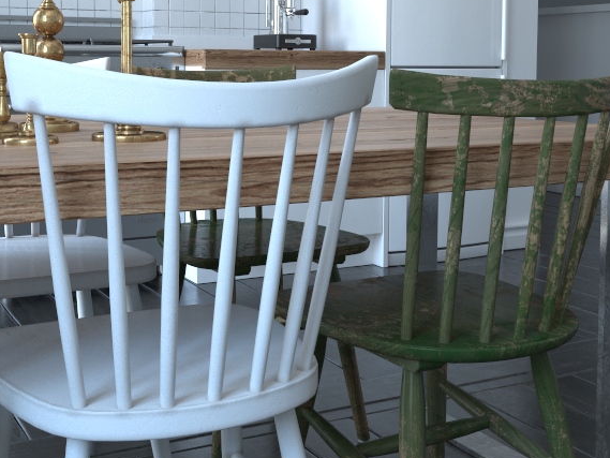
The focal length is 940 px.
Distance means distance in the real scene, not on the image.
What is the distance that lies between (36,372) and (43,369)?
0.04ft

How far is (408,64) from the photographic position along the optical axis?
3.78 m

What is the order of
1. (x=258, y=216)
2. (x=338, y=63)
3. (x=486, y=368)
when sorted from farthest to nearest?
(x=338, y=63), (x=486, y=368), (x=258, y=216)

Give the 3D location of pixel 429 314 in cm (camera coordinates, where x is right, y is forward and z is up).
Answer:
(19, 149, -13)

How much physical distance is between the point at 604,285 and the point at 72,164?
3.38ft

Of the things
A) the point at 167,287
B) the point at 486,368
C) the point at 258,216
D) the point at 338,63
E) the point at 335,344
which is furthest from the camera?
the point at 338,63

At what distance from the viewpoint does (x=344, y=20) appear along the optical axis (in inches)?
157

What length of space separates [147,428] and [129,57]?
596 mm

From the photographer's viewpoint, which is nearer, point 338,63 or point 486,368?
point 486,368

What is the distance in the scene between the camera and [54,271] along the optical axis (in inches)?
40.7

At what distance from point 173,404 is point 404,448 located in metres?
0.42

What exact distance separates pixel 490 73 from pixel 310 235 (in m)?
3.04

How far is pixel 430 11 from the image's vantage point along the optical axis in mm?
3784

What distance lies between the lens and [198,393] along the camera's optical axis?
45.1 inches

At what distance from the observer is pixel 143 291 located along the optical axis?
3.47 m

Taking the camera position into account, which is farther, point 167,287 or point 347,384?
point 347,384

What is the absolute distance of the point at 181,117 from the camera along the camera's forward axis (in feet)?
3.19

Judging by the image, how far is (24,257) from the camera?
189cm

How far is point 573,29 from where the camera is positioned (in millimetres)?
5880

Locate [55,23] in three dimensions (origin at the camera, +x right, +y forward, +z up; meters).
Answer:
(-0.43, 1.58, 0.35)

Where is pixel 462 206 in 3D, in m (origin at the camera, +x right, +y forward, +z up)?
(0.21, 1.27, 0.03)

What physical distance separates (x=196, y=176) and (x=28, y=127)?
0.37m
